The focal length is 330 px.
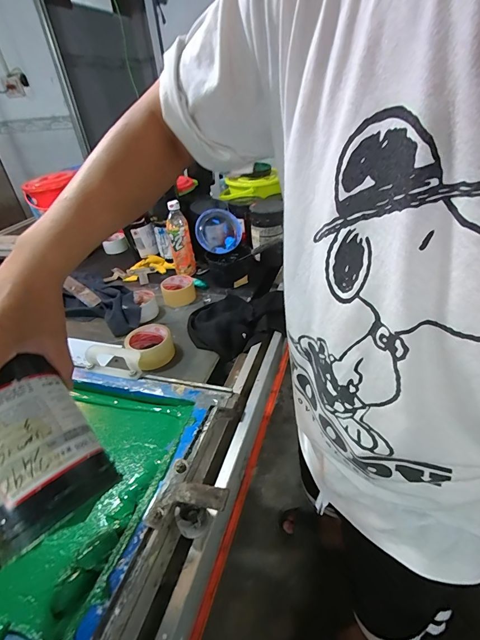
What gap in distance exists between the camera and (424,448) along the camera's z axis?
27.5cm

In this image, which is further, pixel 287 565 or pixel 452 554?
pixel 287 565

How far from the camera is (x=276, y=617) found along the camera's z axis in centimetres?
96.6

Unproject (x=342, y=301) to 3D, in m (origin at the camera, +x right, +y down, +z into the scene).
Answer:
(0.083, -0.015, 0.265)

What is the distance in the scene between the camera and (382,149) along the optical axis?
20.1 centimetres

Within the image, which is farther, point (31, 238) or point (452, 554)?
point (452, 554)

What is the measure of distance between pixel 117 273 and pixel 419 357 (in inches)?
37.93

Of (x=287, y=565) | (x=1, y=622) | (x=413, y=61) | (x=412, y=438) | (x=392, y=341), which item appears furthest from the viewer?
(x=287, y=565)

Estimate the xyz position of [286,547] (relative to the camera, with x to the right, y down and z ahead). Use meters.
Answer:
(0.158, 0.779, 1.116)

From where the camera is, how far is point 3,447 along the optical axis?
25.6 cm

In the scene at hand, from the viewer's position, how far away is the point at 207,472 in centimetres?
44.8

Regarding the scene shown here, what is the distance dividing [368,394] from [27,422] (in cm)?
28.8

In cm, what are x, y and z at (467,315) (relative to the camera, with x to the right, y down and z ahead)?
(13.6, -0.3, 19.4)

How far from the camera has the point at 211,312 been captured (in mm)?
765

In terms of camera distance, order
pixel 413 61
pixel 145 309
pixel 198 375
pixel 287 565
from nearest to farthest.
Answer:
pixel 413 61 → pixel 198 375 → pixel 145 309 → pixel 287 565

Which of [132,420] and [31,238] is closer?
[31,238]

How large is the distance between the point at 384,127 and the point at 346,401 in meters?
0.216

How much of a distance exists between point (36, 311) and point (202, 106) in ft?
0.823

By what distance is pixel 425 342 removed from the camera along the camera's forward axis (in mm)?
223

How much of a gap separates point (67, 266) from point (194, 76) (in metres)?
0.222

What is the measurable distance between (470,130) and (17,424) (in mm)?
360

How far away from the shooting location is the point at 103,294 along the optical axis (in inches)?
34.29

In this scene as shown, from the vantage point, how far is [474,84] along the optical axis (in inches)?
5.83
